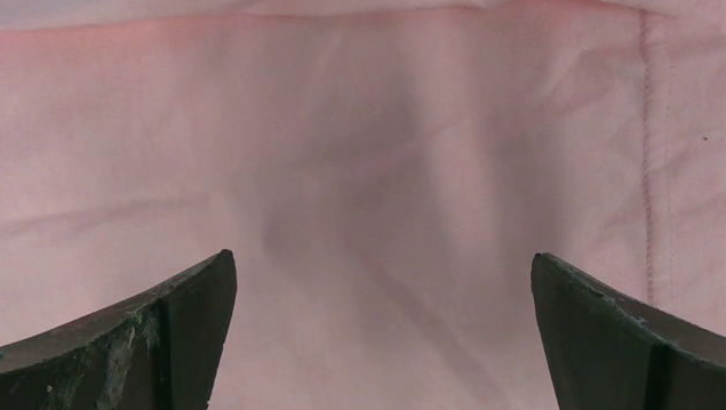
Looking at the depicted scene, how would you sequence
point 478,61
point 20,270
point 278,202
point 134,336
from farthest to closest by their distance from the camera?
point 20,270 > point 278,202 > point 478,61 > point 134,336

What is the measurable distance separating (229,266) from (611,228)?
0.383 feet

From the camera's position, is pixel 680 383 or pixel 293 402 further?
pixel 293 402

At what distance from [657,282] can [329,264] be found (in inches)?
4.19

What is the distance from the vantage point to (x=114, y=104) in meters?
0.173

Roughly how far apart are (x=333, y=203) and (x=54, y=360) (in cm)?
10.0

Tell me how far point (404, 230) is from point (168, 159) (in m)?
0.084

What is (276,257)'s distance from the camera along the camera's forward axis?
0.173 meters

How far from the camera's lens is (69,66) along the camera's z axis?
174 millimetres

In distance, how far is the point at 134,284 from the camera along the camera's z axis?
0.185 metres

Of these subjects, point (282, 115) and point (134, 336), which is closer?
point (134, 336)

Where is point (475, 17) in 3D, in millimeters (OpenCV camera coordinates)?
(34, -57, 146)

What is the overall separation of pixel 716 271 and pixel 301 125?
13.9cm

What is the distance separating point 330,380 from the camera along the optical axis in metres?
0.178

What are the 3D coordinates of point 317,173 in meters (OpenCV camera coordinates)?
(-0.015, -0.011, 0.164)

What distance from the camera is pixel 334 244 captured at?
16.8cm

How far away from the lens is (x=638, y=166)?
145 millimetres

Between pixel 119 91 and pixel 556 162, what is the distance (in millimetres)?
146

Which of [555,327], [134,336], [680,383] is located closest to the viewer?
[680,383]

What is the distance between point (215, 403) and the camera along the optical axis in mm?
188

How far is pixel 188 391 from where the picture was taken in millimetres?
116

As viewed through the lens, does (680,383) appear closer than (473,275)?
Yes

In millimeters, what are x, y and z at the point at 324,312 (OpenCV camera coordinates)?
(-13, 37, 173)
